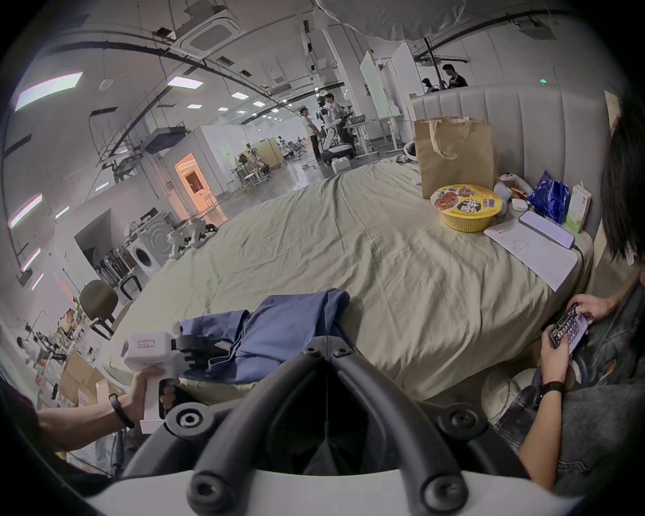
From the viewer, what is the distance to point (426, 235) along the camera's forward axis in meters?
0.423

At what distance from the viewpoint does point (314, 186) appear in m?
1.098

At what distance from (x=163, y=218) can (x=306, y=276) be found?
10.027 ft

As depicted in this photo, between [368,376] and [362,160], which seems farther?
[362,160]

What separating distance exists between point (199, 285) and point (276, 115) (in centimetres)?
766.5

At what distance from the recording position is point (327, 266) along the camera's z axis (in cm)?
46.4

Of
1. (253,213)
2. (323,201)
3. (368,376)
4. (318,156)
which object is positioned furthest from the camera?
(318,156)

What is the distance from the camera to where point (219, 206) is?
5.564 metres

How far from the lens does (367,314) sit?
0.319 metres

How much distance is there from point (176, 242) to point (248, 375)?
4.095 ft

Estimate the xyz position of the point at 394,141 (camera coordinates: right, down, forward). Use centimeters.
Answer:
(144.9, -235.8, 337.6)

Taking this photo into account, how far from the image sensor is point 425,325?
26.3cm

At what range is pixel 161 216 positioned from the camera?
2275 millimetres

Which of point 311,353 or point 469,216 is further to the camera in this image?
point 469,216

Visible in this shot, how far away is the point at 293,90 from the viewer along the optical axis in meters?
5.535

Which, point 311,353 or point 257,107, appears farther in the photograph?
point 257,107

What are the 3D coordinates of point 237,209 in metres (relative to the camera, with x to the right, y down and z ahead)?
(-1.974, -1.124, 4.212)

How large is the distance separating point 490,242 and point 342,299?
13.46 inches

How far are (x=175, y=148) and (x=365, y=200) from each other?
8.513 meters

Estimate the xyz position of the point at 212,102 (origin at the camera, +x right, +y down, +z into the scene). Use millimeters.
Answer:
(-4127, -5733, 5070)

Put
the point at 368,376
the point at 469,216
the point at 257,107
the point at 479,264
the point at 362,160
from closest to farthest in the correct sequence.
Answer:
the point at 368,376, the point at 479,264, the point at 469,216, the point at 362,160, the point at 257,107

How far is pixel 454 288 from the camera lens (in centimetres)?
28.9

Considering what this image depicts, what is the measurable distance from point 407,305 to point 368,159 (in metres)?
3.770
